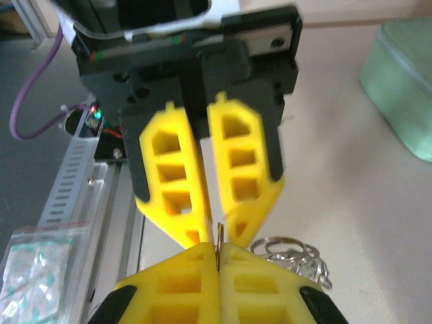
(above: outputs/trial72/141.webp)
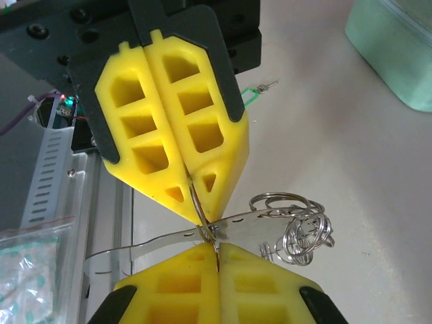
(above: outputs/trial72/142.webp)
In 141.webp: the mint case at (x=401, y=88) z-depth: 36 cm
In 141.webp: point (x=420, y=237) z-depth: 29 cm
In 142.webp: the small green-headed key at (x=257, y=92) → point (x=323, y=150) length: 13 cm
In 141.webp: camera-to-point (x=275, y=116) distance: 11 cm
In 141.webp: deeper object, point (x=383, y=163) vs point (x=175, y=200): point (x=383, y=163)
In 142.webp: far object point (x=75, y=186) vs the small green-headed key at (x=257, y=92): the small green-headed key at (x=257, y=92)
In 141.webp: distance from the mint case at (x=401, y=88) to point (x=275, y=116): 35 cm
